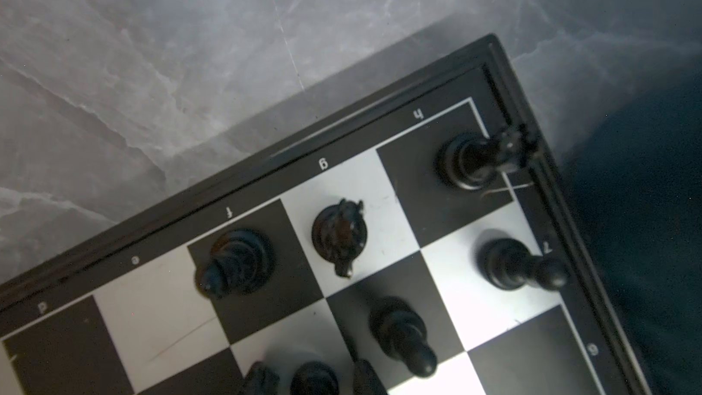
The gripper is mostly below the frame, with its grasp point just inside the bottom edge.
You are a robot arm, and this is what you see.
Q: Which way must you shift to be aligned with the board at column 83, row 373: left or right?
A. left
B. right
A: A.
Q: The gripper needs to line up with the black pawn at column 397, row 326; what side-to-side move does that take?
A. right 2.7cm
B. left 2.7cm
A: A.
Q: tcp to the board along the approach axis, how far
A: 0.5cm
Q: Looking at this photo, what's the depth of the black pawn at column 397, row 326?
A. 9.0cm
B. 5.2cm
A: A.
